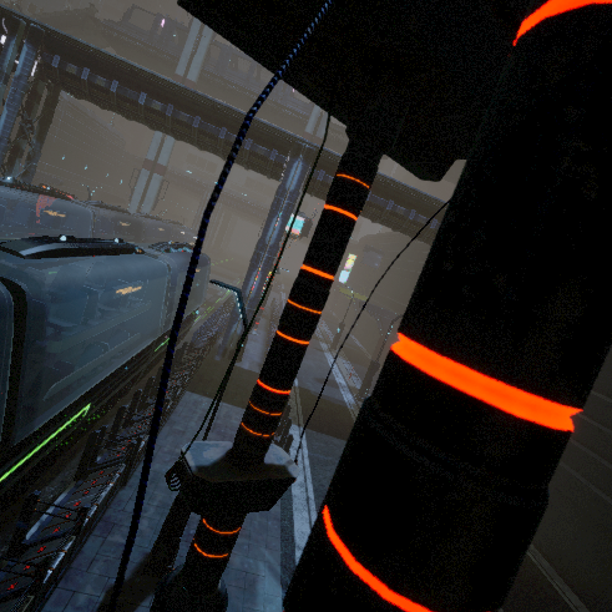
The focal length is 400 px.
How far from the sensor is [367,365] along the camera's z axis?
3376 cm

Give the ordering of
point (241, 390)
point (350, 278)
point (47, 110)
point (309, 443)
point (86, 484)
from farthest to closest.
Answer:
point (350, 278), point (47, 110), point (241, 390), point (309, 443), point (86, 484)

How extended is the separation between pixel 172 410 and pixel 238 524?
1181 cm

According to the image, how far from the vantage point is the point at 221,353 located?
71.1ft

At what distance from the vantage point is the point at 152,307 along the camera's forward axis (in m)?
14.3

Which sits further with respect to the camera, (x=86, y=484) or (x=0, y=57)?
(x=0, y=57)

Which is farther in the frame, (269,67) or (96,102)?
(96,102)

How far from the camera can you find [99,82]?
19483 mm

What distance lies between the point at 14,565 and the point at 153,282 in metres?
8.89

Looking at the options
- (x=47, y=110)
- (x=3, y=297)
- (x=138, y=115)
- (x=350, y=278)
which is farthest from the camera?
(x=350, y=278)

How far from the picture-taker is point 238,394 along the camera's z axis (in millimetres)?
17822

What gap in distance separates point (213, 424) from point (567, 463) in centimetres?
1264

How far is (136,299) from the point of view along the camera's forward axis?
12.7 m

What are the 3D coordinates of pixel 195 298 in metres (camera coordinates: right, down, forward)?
(-6.09, -0.45, 22.57)

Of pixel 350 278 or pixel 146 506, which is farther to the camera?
pixel 350 278

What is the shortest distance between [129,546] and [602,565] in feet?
52.5

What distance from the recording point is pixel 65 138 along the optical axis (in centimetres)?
4771

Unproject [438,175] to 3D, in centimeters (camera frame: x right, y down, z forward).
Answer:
(130, -128, 380)

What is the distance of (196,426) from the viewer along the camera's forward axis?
1381cm

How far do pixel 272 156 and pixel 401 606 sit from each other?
21482 mm

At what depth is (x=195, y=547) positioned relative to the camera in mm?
3091

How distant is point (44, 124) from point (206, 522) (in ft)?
84.2

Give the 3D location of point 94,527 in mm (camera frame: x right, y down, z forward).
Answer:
(-4213, 4430, 8369)
